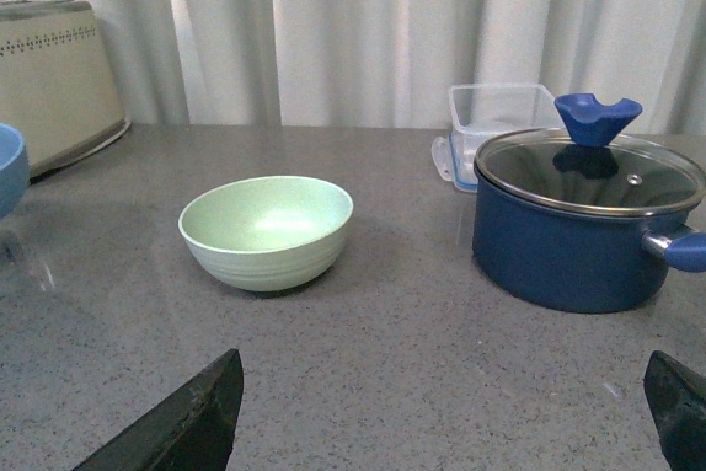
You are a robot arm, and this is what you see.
**In normalised coordinates running from -1 at the right edge to +1 at the left edge, is the blue bowl at (15,167)'s horizontal coordinate negative or positive?
[1] negative
[2] positive**
[2] positive

**If you were moving the blue bowl at (15,167) instead, would you move it right or left, as the camera sees it, to put it dead centre?
[1] left
[2] right**
[2] right

